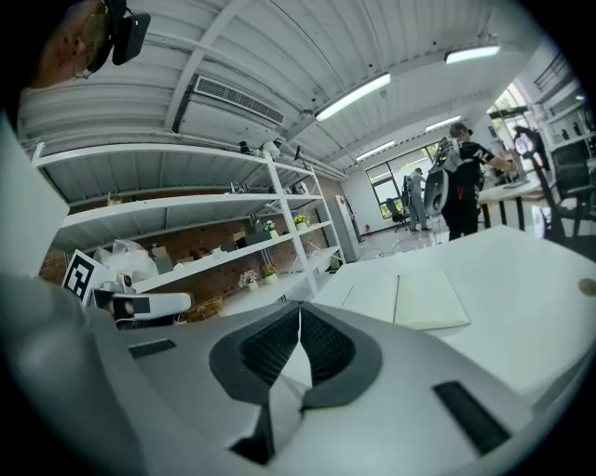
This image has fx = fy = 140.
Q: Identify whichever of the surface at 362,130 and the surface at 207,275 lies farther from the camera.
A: surface at 362,130
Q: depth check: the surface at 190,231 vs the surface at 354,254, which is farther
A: surface at 354,254
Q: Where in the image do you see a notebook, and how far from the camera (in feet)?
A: 402,295, 0.9 feet
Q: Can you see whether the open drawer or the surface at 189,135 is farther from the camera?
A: Not in the image.
